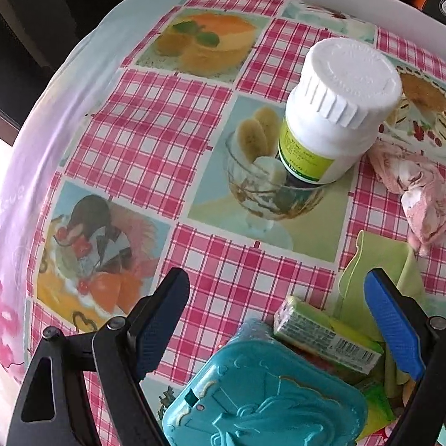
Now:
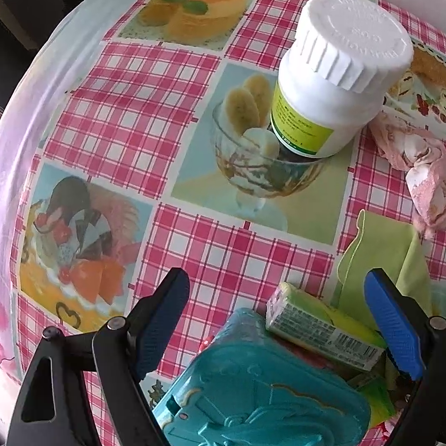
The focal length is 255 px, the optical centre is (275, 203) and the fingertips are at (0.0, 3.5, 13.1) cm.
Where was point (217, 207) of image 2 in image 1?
[230, 228]
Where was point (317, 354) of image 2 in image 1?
[319, 357]
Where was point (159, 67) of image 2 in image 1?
[176, 97]
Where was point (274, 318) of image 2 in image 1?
[281, 325]
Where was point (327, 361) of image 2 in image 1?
[328, 365]
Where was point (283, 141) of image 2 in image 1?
[289, 169]
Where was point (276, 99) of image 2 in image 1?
[283, 132]
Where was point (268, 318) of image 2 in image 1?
[276, 326]
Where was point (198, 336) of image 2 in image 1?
[210, 345]
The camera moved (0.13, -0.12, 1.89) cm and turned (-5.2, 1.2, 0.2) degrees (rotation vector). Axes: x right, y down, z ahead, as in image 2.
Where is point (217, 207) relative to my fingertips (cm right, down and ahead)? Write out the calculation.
In image 1: (230, 228)
Lens distortion: small
Corrected for the turn = (230, 228) rotated by (5.2, -1.2, -0.2) degrees = (225, 205)
Shift in x = 225 - 217 = 8 px, too small to triangulate
Depth by eye ≈ 16.3 cm
Right of the camera = (x - centre x) × depth / focal length = (217 - 275) × 16.3 / 255 = -3.7 cm
Down from the camera = (y - centre y) × depth / focal length = (207 - 203) × 16.3 / 255 = 0.3 cm
From the fingertips = (right, down, depth) - fingertips = (-3.7, 0.3, 16.3) - (0.0, 3.5, 13.1) = (-3.7, -3.2, 3.2) cm
If I closed now, would that point be between the fingertips? no
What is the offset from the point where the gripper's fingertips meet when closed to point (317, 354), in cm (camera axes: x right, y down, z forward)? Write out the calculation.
In image 1: (319, 357)
Lens distortion: too large to triangulate
Depth by eye ≈ 11.1 cm
Right of the camera ≈ 2.1 cm
Down from the camera ≈ 7.6 cm
From the fingertips = (right, down, depth) - fingertips = (2.1, 7.6, 11.1) - (0.0, 3.5, 13.1) = (2.1, 4.1, -2.0) cm
If I closed now, would that point be between the fingertips? no
